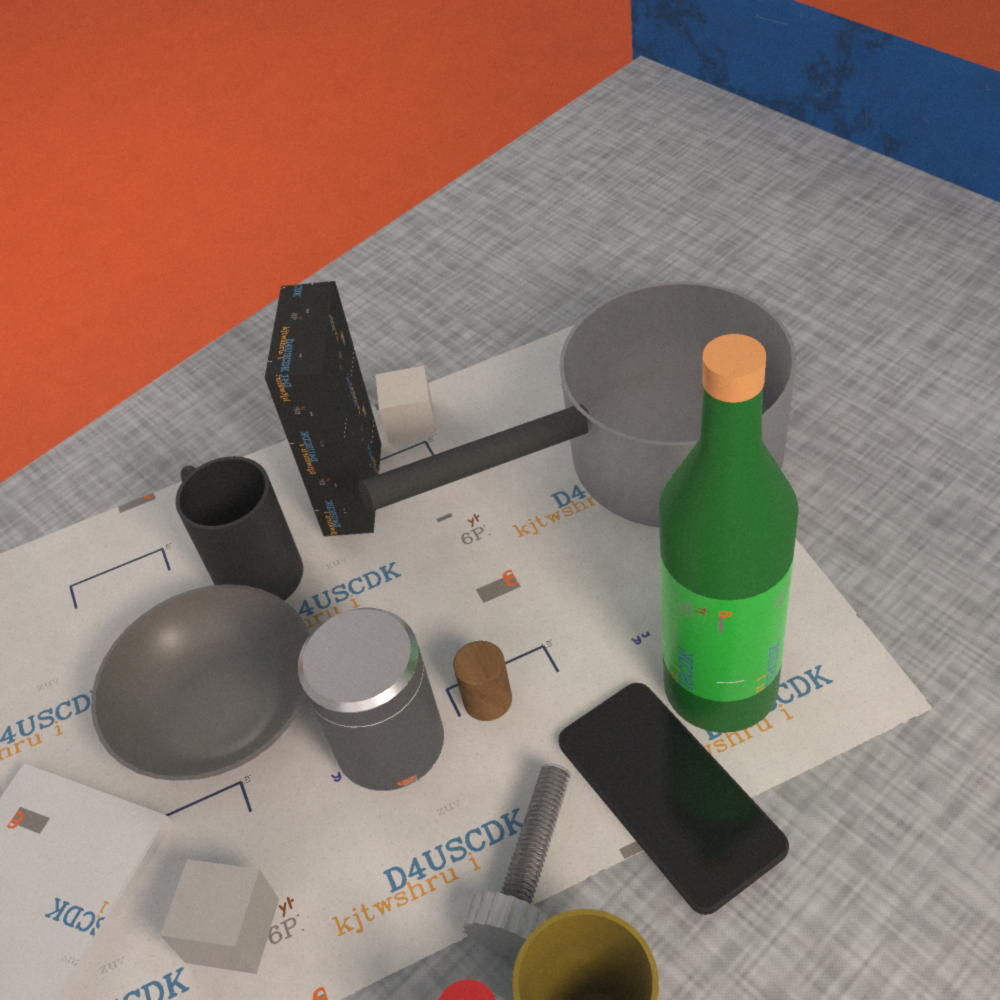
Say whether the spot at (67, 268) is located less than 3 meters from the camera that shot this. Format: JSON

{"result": true}

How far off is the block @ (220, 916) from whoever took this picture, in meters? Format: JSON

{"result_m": 0.701}

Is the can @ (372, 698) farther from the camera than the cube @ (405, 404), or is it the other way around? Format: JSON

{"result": "cube"}

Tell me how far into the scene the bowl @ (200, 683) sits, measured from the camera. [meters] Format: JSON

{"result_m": 0.857}

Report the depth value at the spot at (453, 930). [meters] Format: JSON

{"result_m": 0.727}

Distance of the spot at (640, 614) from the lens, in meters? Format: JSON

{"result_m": 0.856}

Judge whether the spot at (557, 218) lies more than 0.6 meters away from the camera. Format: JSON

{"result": true}

